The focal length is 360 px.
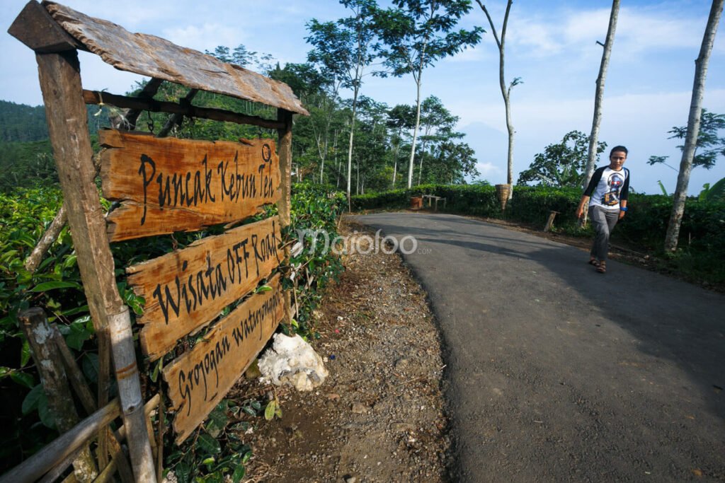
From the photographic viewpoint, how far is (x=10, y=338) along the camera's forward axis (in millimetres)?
1705

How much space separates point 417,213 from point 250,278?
1537 cm

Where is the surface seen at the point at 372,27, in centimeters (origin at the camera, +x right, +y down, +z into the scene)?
(65, -1467, 2484)

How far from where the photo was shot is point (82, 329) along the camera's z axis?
1.58 metres

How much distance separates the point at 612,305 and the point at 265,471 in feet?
14.9

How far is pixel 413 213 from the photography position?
15.6m

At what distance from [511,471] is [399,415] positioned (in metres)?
0.85

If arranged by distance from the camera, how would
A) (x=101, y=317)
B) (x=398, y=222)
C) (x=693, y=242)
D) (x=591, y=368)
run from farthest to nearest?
(x=398, y=222) → (x=693, y=242) → (x=591, y=368) → (x=101, y=317)

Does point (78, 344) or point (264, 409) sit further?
point (264, 409)

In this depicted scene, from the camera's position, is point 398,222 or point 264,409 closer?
point 264,409

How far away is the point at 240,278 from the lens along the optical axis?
2.32 metres

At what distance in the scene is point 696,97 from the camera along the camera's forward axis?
729 cm

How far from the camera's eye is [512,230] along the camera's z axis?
10531mm

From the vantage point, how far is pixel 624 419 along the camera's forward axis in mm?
2619

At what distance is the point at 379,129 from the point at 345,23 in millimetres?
34261

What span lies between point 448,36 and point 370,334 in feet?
78.8

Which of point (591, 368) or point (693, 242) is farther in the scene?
point (693, 242)

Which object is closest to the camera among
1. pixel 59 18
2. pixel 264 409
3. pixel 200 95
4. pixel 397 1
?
pixel 59 18

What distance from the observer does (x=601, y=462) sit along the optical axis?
2.26 meters

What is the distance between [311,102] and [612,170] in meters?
55.7

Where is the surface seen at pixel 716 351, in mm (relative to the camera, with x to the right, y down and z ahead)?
(3398, 1061, 3492)

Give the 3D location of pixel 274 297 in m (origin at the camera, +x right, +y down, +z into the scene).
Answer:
(-0.75, 0.47, 3.07)

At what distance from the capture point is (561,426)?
2576mm
